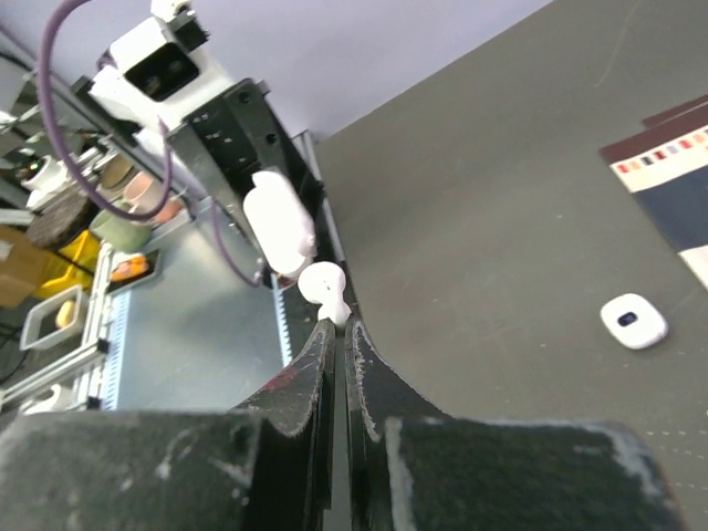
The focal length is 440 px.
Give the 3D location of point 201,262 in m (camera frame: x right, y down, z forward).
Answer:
(-0.291, -0.012, 0.830)

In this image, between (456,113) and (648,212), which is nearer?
(648,212)

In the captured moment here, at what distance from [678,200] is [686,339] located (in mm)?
163

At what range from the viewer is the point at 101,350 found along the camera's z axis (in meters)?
0.815

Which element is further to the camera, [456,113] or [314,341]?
[456,113]

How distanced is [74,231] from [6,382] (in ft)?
5.113

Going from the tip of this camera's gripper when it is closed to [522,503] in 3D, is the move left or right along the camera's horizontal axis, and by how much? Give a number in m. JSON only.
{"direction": "right", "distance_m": 0.016}

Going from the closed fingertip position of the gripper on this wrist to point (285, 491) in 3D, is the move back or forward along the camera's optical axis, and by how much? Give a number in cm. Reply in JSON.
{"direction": "back", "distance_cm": 10.6}

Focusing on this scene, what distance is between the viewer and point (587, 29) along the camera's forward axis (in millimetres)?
668

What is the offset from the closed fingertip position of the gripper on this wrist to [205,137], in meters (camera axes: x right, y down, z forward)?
(-0.102, -0.114, 0.159)

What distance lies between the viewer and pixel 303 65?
786 mm

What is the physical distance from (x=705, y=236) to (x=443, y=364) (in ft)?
1.005

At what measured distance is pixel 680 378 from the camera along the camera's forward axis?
1.307ft

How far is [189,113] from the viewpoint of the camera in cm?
30.1

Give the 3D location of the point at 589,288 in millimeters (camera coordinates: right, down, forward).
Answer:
(261, 21, 477)

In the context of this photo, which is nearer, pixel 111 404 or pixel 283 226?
pixel 283 226

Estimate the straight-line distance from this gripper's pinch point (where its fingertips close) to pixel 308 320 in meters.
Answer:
0.494

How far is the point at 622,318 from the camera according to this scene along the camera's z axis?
425mm

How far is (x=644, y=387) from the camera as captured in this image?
0.408 metres

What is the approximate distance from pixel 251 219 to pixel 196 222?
683 mm

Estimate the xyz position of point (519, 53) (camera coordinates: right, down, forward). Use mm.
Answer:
(275, -358, 714)

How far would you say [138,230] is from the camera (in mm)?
928

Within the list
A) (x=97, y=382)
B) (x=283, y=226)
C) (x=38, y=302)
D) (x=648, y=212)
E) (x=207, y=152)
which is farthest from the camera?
(x=38, y=302)

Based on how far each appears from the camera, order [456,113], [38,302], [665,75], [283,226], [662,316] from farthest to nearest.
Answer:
[38,302]
[456,113]
[665,75]
[662,316]
[283,226]

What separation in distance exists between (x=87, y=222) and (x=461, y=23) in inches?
54.52

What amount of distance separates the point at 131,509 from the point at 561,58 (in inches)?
31.32

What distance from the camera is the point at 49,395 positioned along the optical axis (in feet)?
2.781
